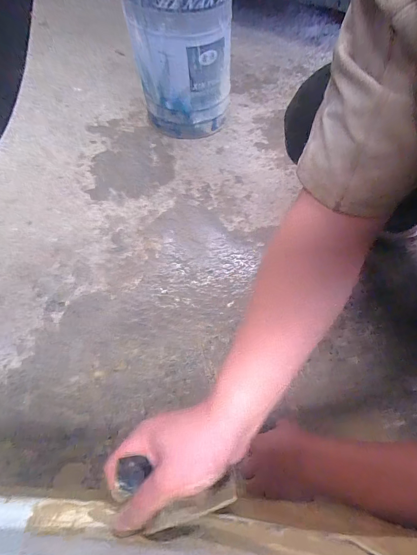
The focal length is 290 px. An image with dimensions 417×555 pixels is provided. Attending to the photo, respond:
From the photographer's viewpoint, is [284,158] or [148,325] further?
[284,158]

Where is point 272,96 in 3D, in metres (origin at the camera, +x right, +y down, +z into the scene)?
(0.239, -0.665, 1.017)

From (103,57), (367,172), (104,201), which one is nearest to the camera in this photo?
(367,172)

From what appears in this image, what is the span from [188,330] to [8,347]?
359 millimetres

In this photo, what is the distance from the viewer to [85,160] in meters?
0.888

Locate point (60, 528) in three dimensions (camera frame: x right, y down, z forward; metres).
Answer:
(-0.122, 0.212, 0.277)

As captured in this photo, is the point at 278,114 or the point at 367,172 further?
the point at 278,114

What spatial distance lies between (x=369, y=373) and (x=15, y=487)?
66.4 centimetres

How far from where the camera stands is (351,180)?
248mm

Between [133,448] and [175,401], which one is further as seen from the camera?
[175,401]

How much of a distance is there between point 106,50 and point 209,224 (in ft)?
2.862

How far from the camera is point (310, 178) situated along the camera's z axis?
0.284m

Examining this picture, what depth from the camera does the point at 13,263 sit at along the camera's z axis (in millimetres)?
743

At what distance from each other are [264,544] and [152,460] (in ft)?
0.370

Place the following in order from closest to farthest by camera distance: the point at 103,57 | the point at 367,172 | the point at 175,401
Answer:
the point at 367,172 < the point at 175,401 < the point at 103,57

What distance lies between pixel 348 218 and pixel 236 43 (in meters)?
1.223

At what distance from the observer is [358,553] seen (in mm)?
164

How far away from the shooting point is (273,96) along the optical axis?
101.3cm

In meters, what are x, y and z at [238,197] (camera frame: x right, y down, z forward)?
(0.091, -0.226, 0.797)

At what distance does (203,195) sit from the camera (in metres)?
0.812

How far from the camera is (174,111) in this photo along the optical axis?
0.846 meters

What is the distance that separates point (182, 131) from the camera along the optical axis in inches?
35.24

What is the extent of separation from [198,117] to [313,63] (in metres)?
0.664
